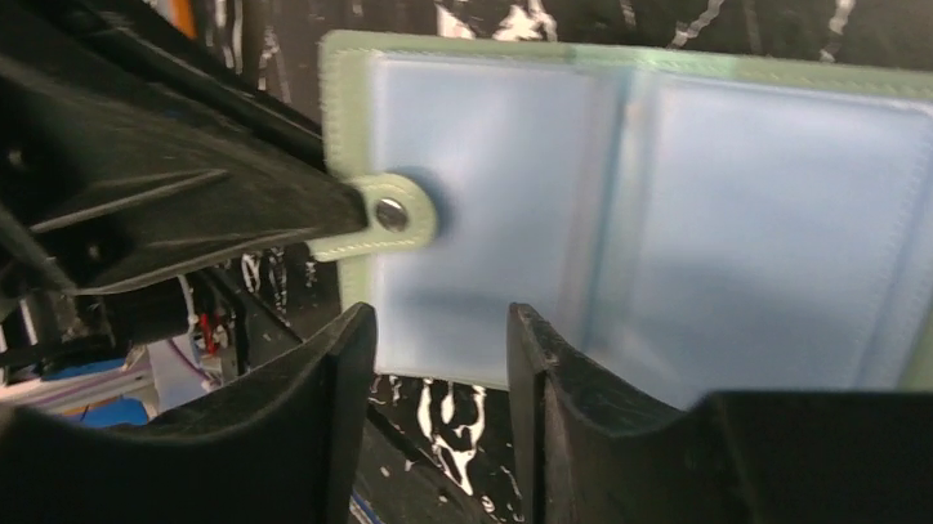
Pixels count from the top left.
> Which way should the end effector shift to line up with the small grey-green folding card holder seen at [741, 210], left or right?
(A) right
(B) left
(A) right
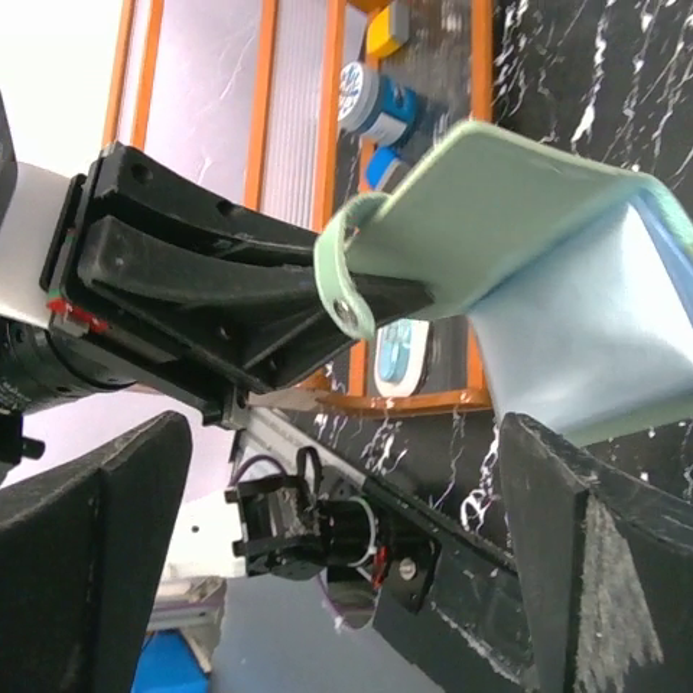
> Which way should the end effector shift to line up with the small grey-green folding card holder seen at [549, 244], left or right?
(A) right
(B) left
(A) right
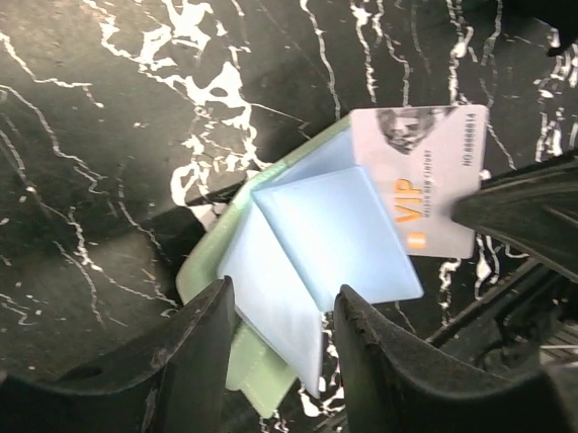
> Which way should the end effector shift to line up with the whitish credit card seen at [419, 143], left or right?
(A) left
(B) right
(B) right
